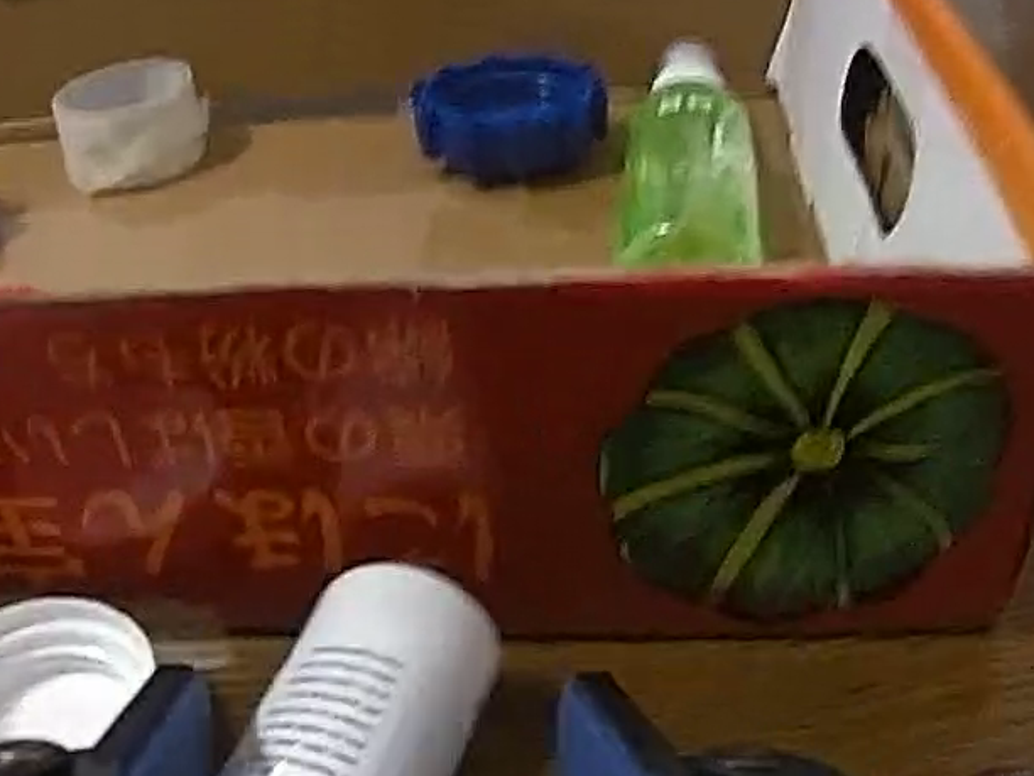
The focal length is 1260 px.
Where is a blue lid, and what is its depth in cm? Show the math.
Position in the image: (509, 117)
Opposite edges: (416, 131), (607, 104)
Apparent size = √((607 - 416)² + (131 - 104)²) = 193 px
Physical size ≈ 5.2 cm
Distance = focal length · physical size / apparent size = 1260 · 5.2 / 193 = 33.9 cm
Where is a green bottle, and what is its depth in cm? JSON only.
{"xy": [686, 210], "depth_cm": 25.1}
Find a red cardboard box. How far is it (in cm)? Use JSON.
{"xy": [293, 362], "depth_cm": 17.0}
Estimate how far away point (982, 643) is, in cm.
18.7
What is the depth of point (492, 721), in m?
0.190
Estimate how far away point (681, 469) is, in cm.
17.2
